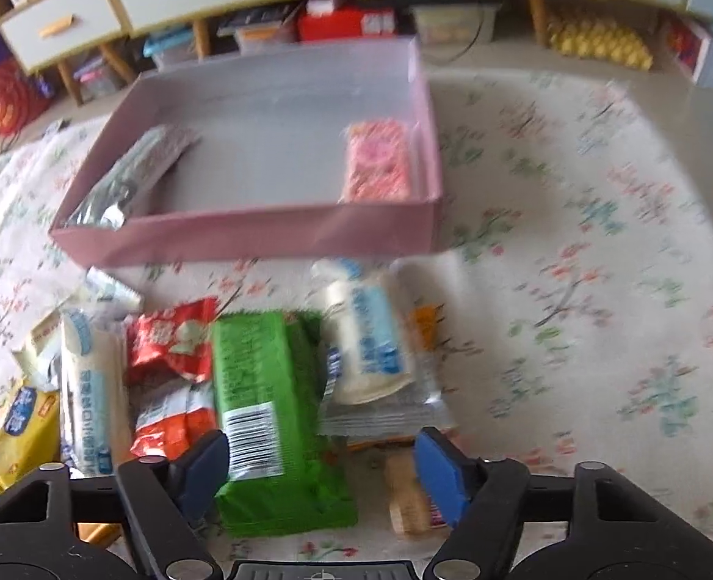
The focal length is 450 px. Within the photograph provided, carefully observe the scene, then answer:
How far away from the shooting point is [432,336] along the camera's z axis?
8.91 inches

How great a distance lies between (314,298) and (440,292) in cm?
6.9

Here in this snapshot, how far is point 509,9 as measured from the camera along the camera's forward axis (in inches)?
38.89

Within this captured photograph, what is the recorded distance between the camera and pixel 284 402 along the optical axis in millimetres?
174

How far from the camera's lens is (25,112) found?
43.79 inches

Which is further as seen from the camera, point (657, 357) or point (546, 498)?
point (657, 357)

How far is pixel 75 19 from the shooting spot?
2.773ft

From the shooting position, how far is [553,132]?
0.313 meters

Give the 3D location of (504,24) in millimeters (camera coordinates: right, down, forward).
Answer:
(392, -695, 999)

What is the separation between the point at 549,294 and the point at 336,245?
12.2cm

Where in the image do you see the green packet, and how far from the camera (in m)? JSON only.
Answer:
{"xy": [272, 426], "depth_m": 0.168}

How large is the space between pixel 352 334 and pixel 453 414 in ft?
0.202

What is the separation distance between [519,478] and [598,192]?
0.256 metres

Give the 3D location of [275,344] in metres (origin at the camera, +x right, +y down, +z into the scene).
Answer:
(-0.035, 0.023, 0.192)

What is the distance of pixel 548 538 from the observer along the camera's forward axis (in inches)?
6.23

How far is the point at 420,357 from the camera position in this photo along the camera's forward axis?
19.8 centimetres

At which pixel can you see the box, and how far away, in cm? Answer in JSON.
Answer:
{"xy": [263, 239], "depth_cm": 25.5}

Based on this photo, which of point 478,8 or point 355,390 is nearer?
point 355,390

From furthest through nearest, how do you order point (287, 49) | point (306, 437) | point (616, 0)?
point (616, 0) → point (287, 49) → point (306, 437)
